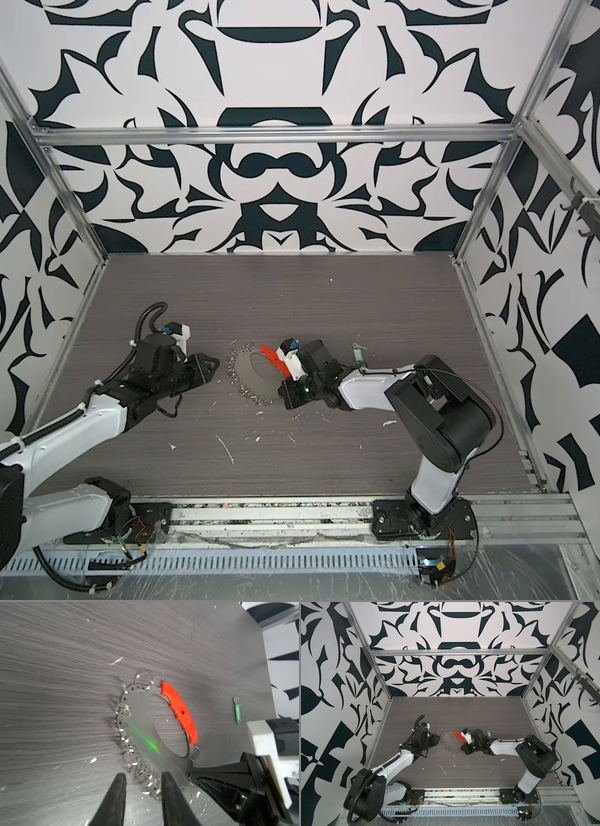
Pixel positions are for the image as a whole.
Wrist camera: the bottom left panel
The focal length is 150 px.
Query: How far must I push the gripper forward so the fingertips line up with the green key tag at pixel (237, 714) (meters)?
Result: 0.253 meters from the fingertips.
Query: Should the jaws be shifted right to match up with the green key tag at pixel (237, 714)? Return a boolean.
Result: true
